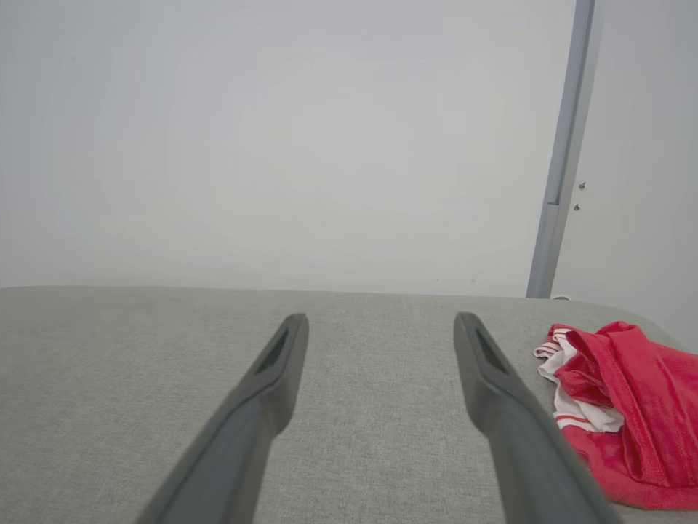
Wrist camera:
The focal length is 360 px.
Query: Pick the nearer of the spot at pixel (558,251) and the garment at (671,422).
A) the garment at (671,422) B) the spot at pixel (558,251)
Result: A)
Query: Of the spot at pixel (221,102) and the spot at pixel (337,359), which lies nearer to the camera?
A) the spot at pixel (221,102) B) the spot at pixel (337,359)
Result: B)
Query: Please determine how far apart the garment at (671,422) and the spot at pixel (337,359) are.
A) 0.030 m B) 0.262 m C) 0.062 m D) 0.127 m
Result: B)
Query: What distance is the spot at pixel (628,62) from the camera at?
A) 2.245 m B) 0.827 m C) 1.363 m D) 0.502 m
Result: D)
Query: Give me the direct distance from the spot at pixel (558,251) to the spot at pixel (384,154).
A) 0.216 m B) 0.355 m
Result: B)
